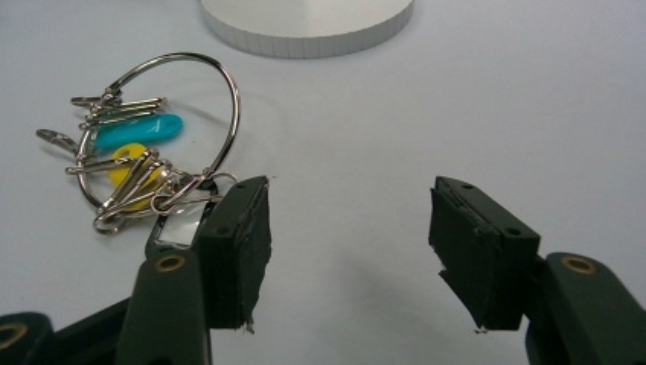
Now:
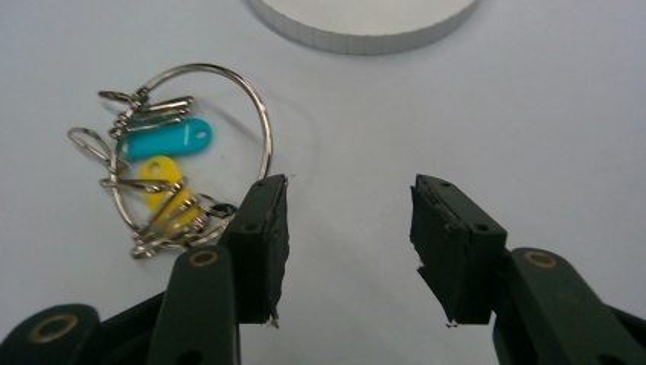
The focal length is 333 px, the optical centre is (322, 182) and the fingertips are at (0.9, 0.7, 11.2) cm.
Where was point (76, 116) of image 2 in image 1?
[46, 122]
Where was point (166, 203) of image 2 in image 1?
[134, 171]
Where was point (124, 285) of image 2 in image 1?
[85, 264]
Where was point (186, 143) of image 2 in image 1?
[157, 130]
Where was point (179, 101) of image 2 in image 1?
[150, 99]
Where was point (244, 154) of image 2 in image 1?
[216, 138]
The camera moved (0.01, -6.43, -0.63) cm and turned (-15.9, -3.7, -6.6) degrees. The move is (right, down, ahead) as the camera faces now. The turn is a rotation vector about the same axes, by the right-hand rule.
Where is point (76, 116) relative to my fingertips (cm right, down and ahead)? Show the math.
Same point in image 1: (46, 122)
Lens distortion: small
Corrected for the turn = (46, 122) rotated by (15.9, 3.7, 6.6) degrees = (68, -8)
Disparity in y = -8 − 116 = -124 px
Pixels from centre = -8 − 182 = -190 px
Depth = (focal length × move down − pixels from centre × move ahead) / disparity = (333 × (-6.43) − (-190) × (-0.63)) / (-124) = (-2141.19 − 119.7) / (-124) = -2260.89 / (-124) = 18.2 cm
Right of the camera ≈ -13.6 cm
Down from the camera ≈ -3.7 cm
Offset = (right, down, depth) − fingertips = (-13.6, -3.7, 18.2) − (0.9, 0.7, 11.2) = (-14.5, -4.4, 7.0) cm
Is that point where the fingertips would close? no
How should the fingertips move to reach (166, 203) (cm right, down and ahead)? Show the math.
Same point in image 1: (134, 171)
Lens distortion: small
Corrected for the turn = (134, 171) rotated by (15.9, 3.7, 6.6) degrees = (160, 56)
Disparity in y = 56 − 203 = -147 px
Pixels from centre = 56 − 182 = -126 px
Depth = (focal length × move down − pixels from centre × move ahead) / disparity = (333 × (-6.43) − (-126) × (-0.63)) / (-147) = (-2141.19 − 79.38) / (-147) = -2220.57 / (-147) = 15.1 cm
Right of the camera = (x − centre x) × depth / focal length = (166 − 322) × 15.1 / 333 = -7.1 cm
Down from the camera = (y − centre y) × depth / focal length = (203 − 182) × 15.1 / 333 = 1.0 cm
Offset = (right, down, depth) − fingertips = (-7.1, 1.0, 15.1) − (0.9, 0.7, 11.2) = (-8.0, 0.3, 3.9) cm
Is that point where the fingertips would close? no
